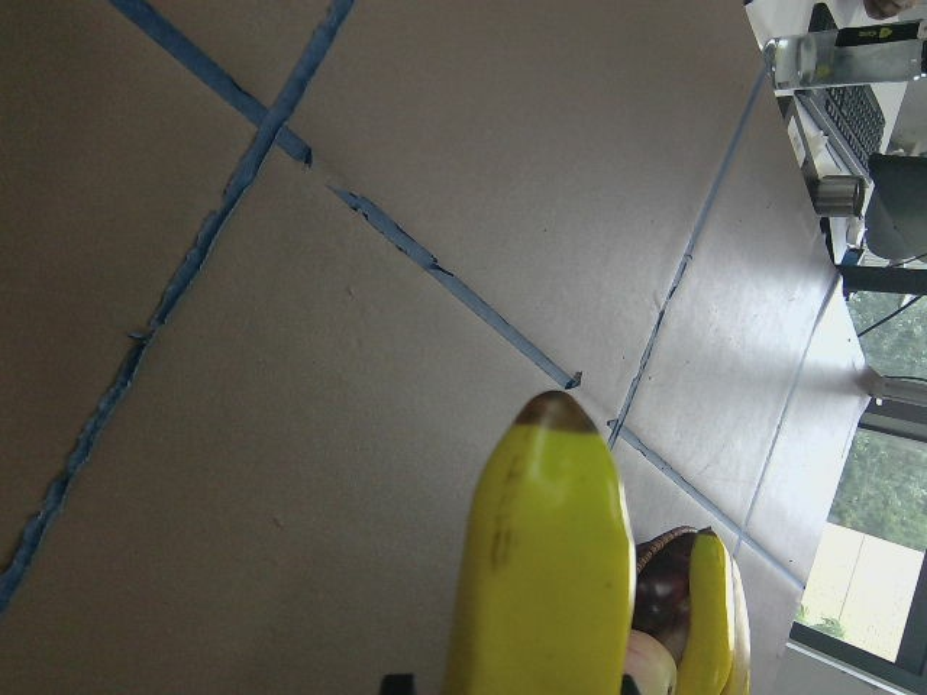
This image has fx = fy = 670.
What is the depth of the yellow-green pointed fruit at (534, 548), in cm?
14.0
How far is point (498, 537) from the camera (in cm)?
13.7
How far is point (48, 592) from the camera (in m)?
0.27
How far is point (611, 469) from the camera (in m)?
0.14
